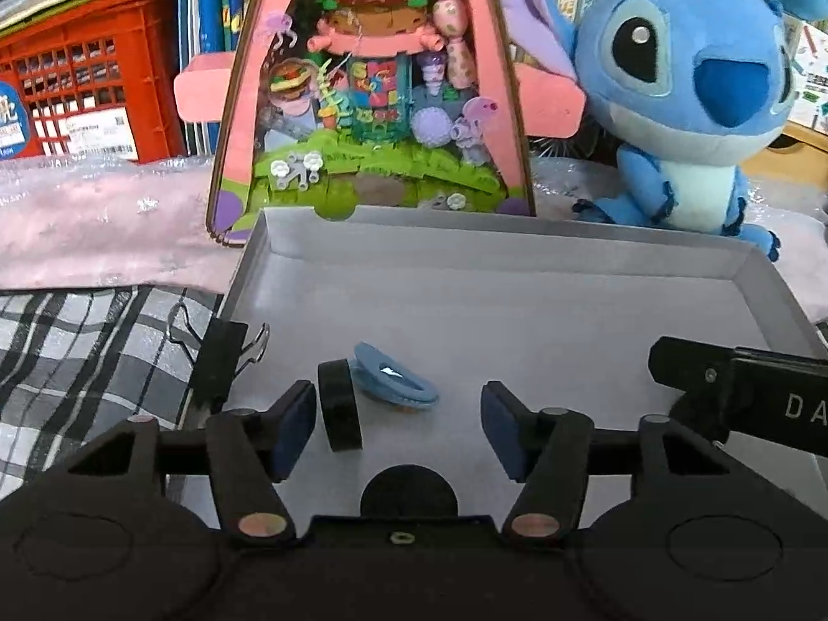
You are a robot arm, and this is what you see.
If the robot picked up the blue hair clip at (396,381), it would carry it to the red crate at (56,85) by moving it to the left in the frame.
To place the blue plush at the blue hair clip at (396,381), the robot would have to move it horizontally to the left in the image.
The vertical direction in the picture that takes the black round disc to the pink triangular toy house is up.
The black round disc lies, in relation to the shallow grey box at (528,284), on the left side of it in the image.
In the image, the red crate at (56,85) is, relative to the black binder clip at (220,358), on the left.
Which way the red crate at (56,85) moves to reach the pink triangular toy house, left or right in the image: right.
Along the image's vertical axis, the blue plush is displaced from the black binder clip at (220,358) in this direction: up.
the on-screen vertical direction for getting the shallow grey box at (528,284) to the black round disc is down
